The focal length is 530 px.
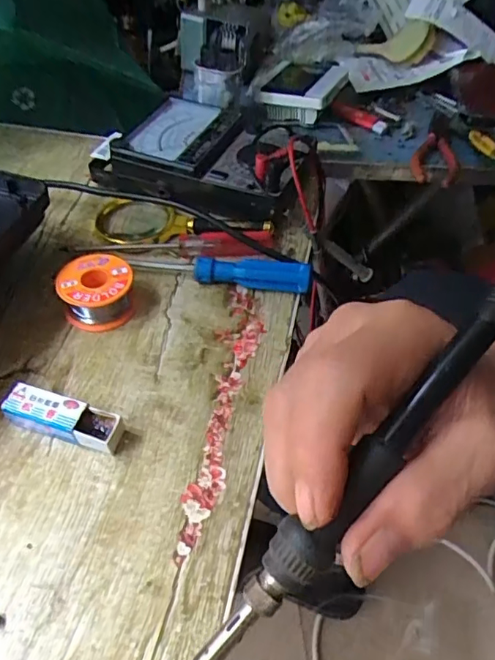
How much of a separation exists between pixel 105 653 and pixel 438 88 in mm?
699

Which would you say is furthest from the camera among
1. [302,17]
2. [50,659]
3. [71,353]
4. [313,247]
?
[302,17]

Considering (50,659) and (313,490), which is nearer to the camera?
(313,490)

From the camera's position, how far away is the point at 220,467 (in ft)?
1.051

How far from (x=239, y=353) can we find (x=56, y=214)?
0.228m

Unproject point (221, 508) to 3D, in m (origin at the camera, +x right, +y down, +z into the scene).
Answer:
(-0.015, 0.102, 0.304)

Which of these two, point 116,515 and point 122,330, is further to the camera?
point 122,330

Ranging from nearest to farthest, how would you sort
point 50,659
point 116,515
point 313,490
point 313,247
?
1. point 313,490
2. point 50,659
3. point 116,515
4. point 313,247

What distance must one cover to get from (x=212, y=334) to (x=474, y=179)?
1.228ft

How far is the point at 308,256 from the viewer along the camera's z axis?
0.465 meters

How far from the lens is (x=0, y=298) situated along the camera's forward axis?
0.394 m

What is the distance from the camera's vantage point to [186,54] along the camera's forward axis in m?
0.683

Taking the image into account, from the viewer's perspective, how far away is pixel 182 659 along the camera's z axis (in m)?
0.254

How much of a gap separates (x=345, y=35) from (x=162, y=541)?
0.653 metres

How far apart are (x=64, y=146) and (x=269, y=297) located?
302mm

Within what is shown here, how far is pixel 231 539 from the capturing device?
293 mm

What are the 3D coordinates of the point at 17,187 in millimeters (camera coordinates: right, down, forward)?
(-176, -109, 408)

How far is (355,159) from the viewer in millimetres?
570

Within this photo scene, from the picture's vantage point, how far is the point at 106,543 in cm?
29.0

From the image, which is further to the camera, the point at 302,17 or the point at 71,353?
the point at 302,17

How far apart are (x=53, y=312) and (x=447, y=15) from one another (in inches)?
24.36

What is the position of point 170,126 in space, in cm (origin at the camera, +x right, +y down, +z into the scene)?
(-7.4, -19.4, 51.0)

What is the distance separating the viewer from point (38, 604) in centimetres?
27.0
